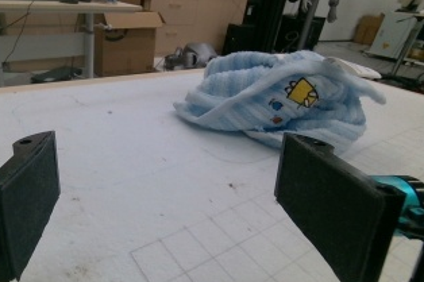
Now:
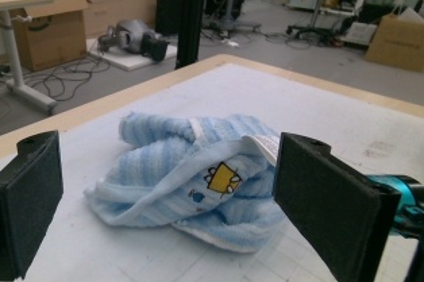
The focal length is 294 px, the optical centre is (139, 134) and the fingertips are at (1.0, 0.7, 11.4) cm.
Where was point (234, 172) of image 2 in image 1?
[312, 87]
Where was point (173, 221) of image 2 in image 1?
[250, 129]
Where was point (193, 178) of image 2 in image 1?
[275, 88]
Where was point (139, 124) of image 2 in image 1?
[226, 59]
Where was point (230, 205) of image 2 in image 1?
[303, 122]
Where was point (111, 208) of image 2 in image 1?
[196, 113]
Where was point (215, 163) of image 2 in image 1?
[297, 75]
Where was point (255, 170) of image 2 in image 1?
[332, 90]
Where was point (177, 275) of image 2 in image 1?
[251, 160]
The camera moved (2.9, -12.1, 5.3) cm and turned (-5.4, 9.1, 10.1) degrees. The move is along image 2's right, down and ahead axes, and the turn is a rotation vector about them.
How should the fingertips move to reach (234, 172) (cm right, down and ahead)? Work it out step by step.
Same point in image 1: (312, 87)
Lens distortion: small
Corrected for the turn = (312, 87) rotated by (5.4, -9.1, -10.1) degrees = (245, 38)
Parallax in y = 38 - 172 = -134 px
Pixels from centre = 38 - 134 = -96 px
Depth = (focal length × move down - pixels from centre × move ahead) / parallax = (294 × (-12.1) - (-96) × 5.3) / (-134) = (-3557.4 - (-508.8)) / (-134) = -3048.6 / (-134) = 22.8 cm
Right of the camera = (x - centre x) × depth / focal length = (234 - 139) × 22.8 / 294 = 7.4 cm
Down from the camera = (y - centre y) × depth / focal length = (172 - 134) × 22.8 / 294 = 2.9 cm
Offset = (right, down, depth) - fingertips = (7.4, 2.9, 22.8) - (1.0, 0.7, 11.4) = (6.4, 2.2, 11.4) cm
Between the fingers? no
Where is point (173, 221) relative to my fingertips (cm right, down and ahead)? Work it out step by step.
Same point in image 1: (250, 129)
Lens distortion: small
Corrected for the turn = (250, 129) rotated by (5.4, -9.1, -10.1) degrees = (195, 87)
Parallax in y = 87 - 221 = -134 px
Pixels from centre = 87 - 134 = -47 px
Depth = (focal length × move down - pixels from centre × move ahead) / parallax = (294 × (-12.1) - (-47) × 5.3) / (-134) = (-3557.4 - (-249.1)) / (-134) = -3308.3 / (-134) = 24.7 cm
Right of the camera = (x - centre x) × depth / focal length = (173 - 139) × 24.7 / 294 = 2.9 cm
Down from the camera = (y - centre y) × depth / focal length = (221 - 134) × 24.7 / 294 = 7.3 cm
Offset = (right, down, depth) - fingertips = (2.9, 7.3, 24.7) - (1.0, 0.7, 11.4) = (1.9, 6.6, 13.3) cm
Between the fingers? no
